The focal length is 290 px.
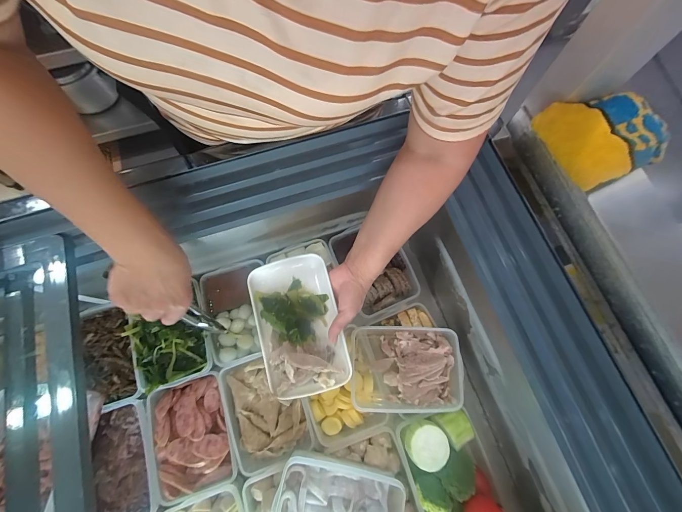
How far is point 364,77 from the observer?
0.198 m

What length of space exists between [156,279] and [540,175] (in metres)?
0.489

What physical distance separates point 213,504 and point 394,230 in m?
0.522

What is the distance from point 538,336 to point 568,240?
128mm

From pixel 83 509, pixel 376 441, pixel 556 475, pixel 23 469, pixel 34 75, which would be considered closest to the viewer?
pixel 34 75

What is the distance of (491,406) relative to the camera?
0.519 m

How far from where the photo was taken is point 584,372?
0.342 meters

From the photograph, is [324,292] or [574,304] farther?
[324,292]

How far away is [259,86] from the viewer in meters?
0.202

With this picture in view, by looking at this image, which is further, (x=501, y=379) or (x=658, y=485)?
(x=501, y=379)

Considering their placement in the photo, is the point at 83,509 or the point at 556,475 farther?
the point at 556,475

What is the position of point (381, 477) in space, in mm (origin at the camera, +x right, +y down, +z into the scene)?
(61, 330, 438)

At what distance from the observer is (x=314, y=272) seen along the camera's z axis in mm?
477

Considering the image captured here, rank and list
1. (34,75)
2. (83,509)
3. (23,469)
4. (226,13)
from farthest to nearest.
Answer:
(23,469), (83,509), (34,75), (226,13)

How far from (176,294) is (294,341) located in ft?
0.599

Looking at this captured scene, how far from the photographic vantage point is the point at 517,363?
39.8 centimetres

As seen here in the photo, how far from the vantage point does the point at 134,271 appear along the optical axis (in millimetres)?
313

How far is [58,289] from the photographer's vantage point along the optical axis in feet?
1.168

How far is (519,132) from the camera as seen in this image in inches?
15.63

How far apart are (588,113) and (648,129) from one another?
70mm

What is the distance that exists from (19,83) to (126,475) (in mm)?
579

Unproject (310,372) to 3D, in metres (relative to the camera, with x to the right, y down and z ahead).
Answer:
(-0.046, 0.176, 0.445)

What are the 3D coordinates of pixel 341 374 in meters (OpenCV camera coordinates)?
(0.001, 0.181, 0.450)
